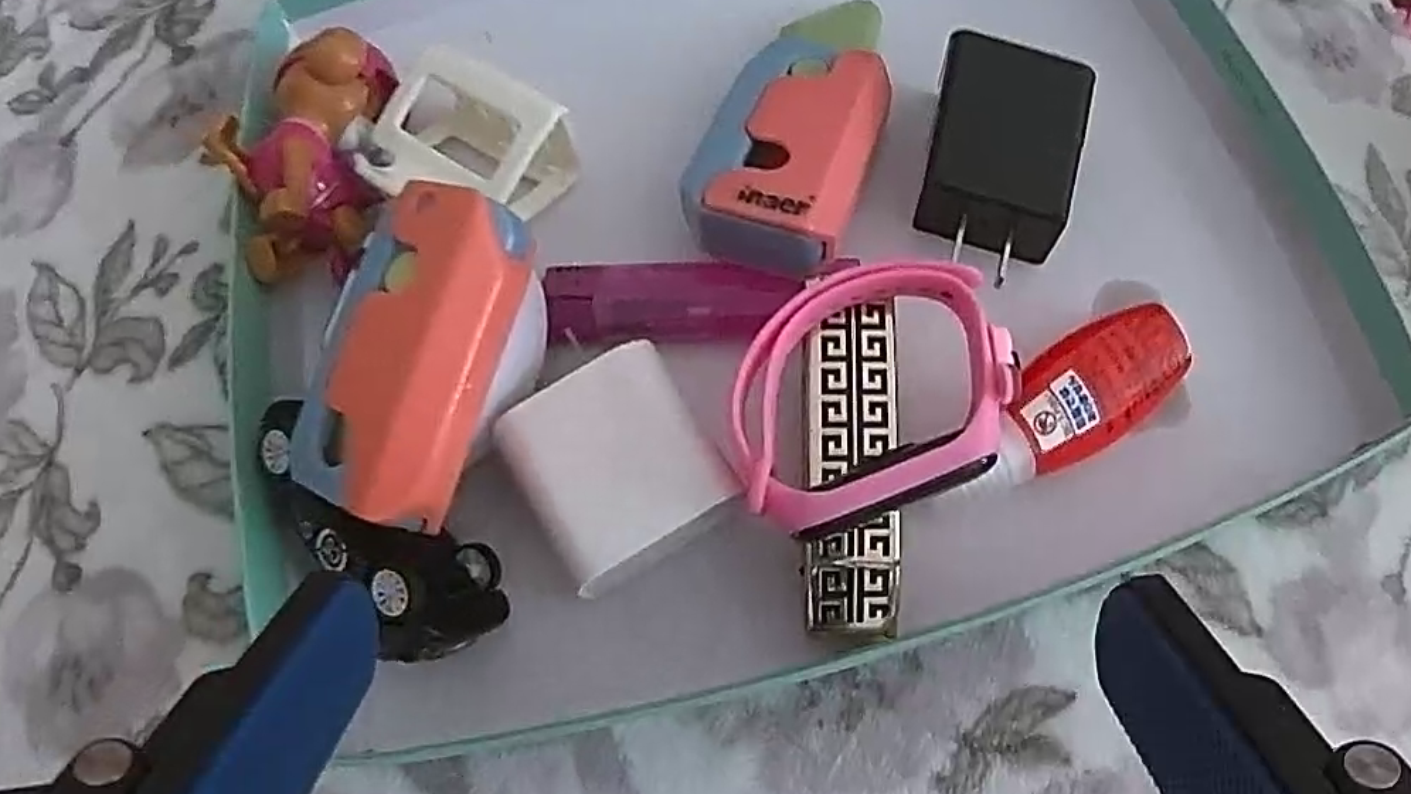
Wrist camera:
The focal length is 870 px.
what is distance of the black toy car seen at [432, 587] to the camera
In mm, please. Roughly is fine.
168 mm
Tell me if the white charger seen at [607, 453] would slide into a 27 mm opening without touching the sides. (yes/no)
no
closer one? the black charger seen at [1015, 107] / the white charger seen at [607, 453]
the white charger
